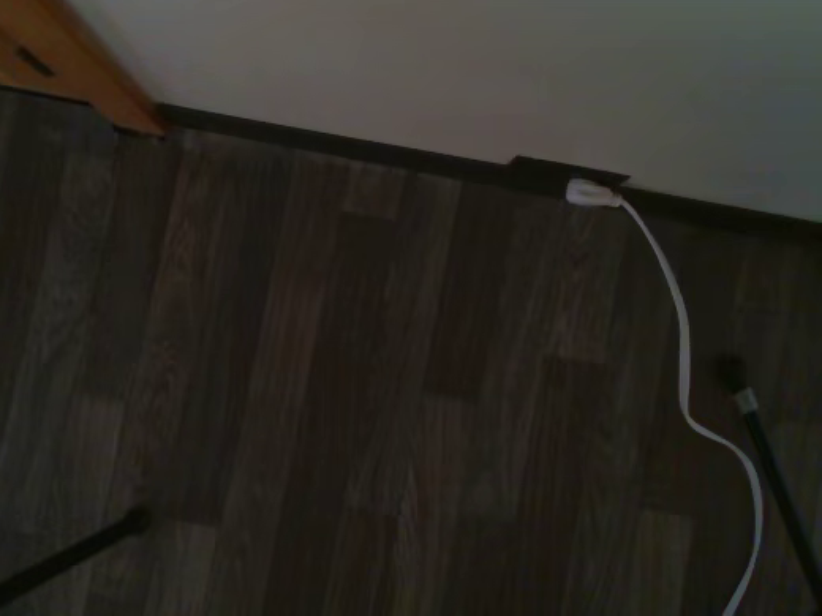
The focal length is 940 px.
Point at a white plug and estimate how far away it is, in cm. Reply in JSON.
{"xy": [593, 191], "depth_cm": 107.3}
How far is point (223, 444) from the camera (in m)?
1.154
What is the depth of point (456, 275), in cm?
116.1
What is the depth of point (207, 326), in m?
1.161
